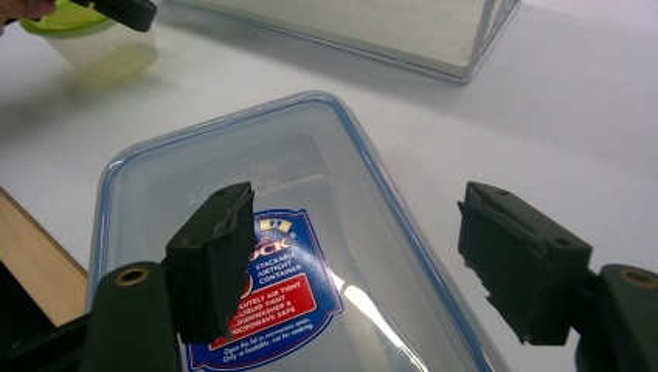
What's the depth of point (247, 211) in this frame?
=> 94 millimeters
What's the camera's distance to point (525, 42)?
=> 302 millimeters
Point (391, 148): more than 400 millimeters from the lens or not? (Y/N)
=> N
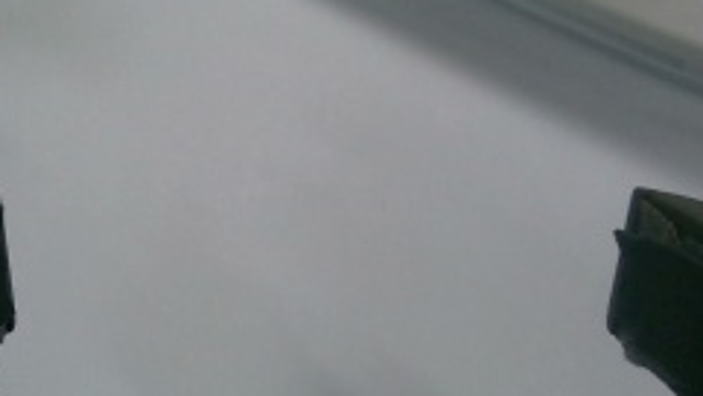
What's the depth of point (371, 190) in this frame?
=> 209 millimeters
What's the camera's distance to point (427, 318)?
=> 183 millimeters
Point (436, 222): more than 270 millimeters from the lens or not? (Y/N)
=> N
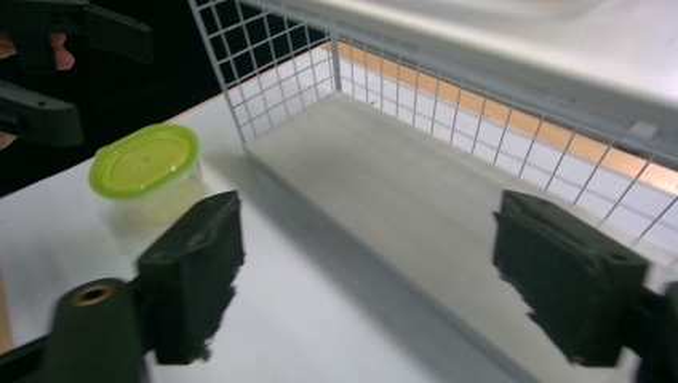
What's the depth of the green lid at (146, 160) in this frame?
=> 337 millimeters
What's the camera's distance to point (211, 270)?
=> 75 millimeters
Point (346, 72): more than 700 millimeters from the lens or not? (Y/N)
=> N
